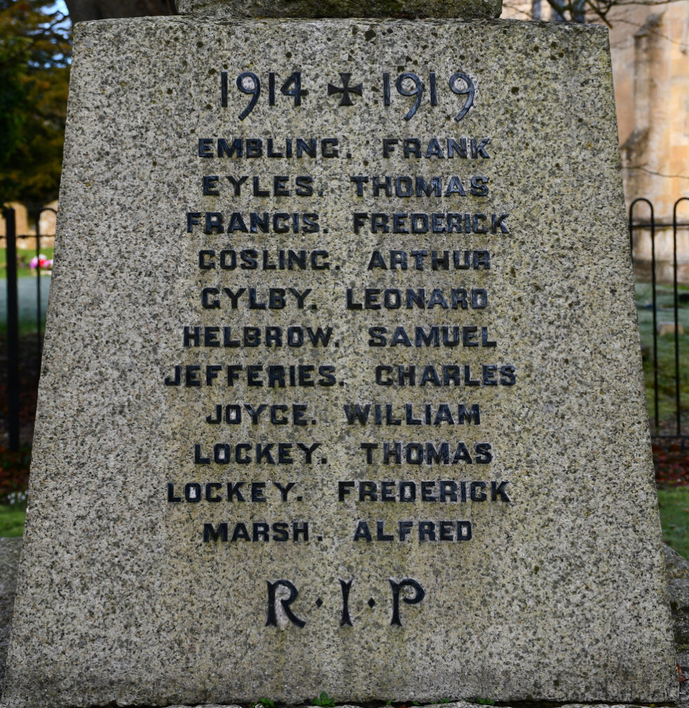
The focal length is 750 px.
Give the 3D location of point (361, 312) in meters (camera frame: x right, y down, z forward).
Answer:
(0.06, -0.15, 2.65)

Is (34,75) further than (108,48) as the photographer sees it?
Yes

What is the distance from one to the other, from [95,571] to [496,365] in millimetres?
1558

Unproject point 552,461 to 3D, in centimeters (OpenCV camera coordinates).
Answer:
(73, 38, 263)

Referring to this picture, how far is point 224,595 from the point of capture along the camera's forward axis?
258 centimetres

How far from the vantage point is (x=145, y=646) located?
2.55 metres

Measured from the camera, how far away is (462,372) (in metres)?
2.65

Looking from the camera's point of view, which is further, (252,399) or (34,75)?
(34,75)

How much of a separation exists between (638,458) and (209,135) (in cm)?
188

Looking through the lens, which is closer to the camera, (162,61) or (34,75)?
(162,61)

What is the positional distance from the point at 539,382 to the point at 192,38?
1.71m

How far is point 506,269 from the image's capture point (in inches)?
105

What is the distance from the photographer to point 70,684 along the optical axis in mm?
2521

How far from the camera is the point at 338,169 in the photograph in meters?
2.65

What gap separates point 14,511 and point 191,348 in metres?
4.08

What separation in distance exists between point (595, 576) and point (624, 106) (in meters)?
18.9

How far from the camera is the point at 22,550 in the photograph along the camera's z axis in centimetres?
253

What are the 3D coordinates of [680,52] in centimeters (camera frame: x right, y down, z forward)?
(786, -706, 1759)

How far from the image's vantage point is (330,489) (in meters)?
2.62

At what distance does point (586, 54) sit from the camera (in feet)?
8.73

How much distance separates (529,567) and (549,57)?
1.79m
